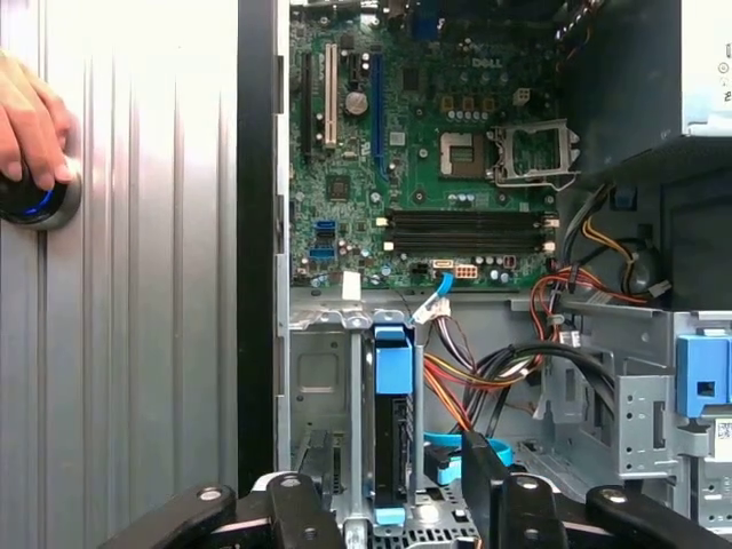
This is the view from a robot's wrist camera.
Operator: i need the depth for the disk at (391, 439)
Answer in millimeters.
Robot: Approx. 266 millimeters
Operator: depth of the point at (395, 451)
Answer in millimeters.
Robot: Approx. 266 millimeters
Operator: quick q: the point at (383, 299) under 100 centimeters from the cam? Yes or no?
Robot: Yes
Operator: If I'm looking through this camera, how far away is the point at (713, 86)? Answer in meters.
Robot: Approx. 0.270 meters
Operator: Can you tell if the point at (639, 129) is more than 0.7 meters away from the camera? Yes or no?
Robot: No
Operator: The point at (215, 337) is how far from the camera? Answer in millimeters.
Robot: Approx. 413 millimeters
